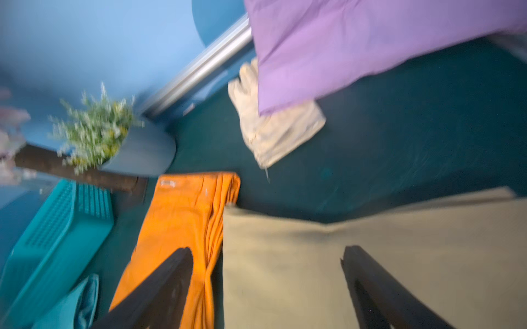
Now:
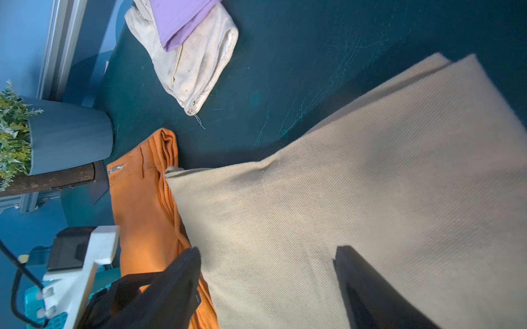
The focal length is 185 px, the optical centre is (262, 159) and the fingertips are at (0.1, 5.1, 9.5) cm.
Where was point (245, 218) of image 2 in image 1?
[305, 275]
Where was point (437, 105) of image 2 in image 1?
[507, 227]
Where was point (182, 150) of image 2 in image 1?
[242, 192]
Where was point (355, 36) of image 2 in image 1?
[425, 155]
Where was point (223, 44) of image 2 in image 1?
[311, 126]
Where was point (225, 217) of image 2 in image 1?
[279, 269]
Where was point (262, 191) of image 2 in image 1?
[327, 253]
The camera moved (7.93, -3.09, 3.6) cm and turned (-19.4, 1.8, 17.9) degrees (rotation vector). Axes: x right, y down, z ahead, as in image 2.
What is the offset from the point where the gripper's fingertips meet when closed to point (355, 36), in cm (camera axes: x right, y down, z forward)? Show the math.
In image 1: (425, 155)
Lens distortion: small
Corrected for the turn = (425, 155) rotated by (19.4, -1.8, -17.9) degrees = (413, 36)
Parallax in x = 413 - 355 = 58 px
Pixels from centre = 413 - 262 = 151 px
Depth = (focal length * move right - pixels from centre * move ahead) / parallax = (185 * 7.93 - 151 * 3.6) / 58 = (1467.05 - 543.6) / 58 = 923.45 / 58 = 15.9 cm
Right of the camera ~ 8.0 cm
Down from the camera ~ -9.8 cm
From the fingertips = (right, down, depth) - fingertips = (8.0, -9.8, 15.9) - (0.1, 5.1, 9.5) = (7.9, -14.9, 6.4) cm
Between the fingers? no
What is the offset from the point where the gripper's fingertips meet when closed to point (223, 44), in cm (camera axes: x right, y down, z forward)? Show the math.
In image 1: (311, 126)
Lens distortion: small
Corrected for the turn = (311, 126) rotated by (19.4, -1.8, -17.9) degrees = (287, 40)
Parallax in x = 287 - 223 = 64 px
Pixels from centre = 287 - 262 = 25 px
Depth = (focal length * move right - pixels from centre * move ahead) / parallax = (185 * 7.93 - 25 * 3.6) / 64 = (1467.05 - 90) / 64 = 1377.05 / 64 = 21.5 cm
Right of the camera ~ -4.5 cm
Down from the camera ~ -12.4 cm
From the fingertips = (right, down, depth) - fingertips = (-4.5, -12.4, 21.5) - (0.1, 5.1, 9.5) = (-4.6, -17.5, 12.0) cm
Between the fingers? no
